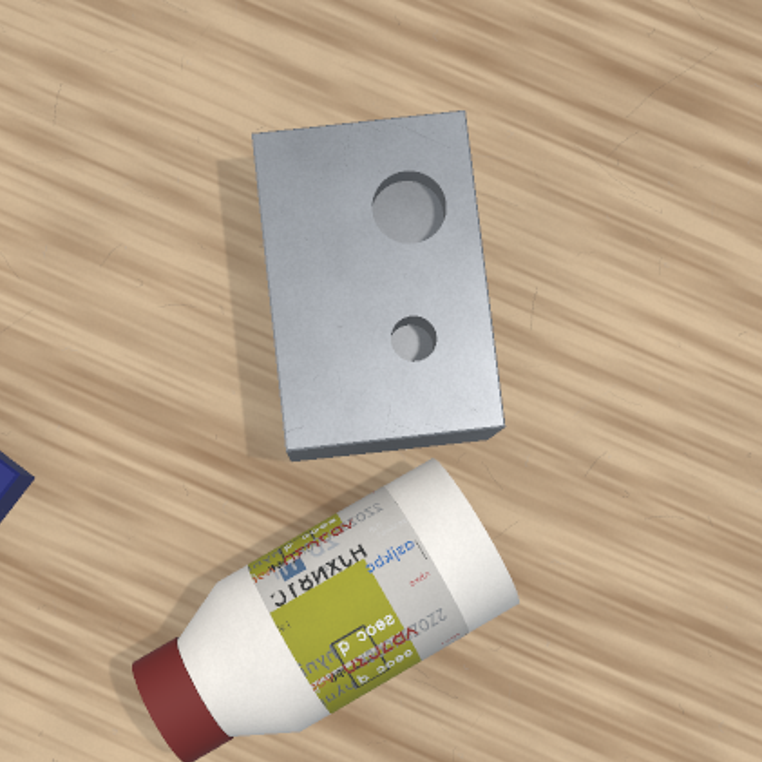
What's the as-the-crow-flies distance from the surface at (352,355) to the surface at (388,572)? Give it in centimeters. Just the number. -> 5.6
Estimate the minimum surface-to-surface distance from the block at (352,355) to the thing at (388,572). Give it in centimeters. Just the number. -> 0.5
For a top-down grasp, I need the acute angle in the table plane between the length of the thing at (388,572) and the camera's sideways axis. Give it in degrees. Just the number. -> 30
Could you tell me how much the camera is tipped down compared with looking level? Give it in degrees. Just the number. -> 82
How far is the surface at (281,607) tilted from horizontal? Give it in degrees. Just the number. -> 23
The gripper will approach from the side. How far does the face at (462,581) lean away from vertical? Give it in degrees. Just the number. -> 67
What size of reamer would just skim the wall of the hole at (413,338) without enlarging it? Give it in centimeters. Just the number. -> 1.2
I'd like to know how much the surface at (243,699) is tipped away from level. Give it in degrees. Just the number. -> 33
